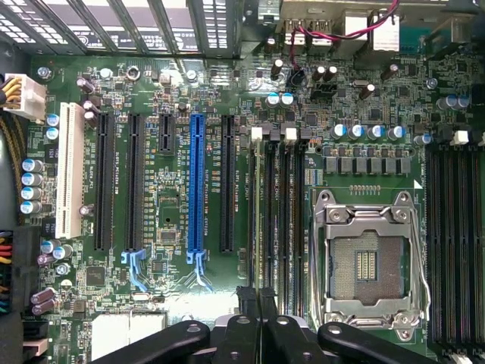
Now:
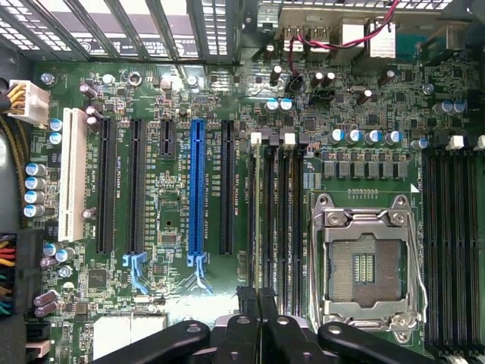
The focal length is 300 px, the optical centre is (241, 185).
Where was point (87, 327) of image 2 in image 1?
[85, 326]
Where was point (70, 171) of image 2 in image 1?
[68, 166]
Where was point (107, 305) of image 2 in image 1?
[106, 303]
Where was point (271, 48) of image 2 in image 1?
[272, 42]
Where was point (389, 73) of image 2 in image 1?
[392, 67]
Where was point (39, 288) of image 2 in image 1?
[36, 286]
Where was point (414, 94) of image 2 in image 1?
[417, 88]
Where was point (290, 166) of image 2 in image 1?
[291, 162]
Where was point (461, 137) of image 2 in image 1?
[465, 132]
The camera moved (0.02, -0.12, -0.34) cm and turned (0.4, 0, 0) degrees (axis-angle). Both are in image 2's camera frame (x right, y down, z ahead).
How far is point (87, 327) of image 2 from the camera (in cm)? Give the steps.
Same point in image 1: (85, 326)
Lens distortion: small
Corrected for the turn = (85, 326) rotated by (-0.4, 0, 0) degrees = (84, 329)
Parallax in x = 84 − 87 = -3 px, too small to triangulate
Estimated depth ≈ 19.9 cm
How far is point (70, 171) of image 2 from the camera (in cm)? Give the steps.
Same point in image 1: (68, 166)
Lens distortion: small
Corrected for the turn = (68, 166) rotated by (-0.4, 0, 0) degrees = (68, 168)
Parallax in y = 168 − 171 = -3 px, too small to triangulate
Estimated depth ≈ 19.1 cm
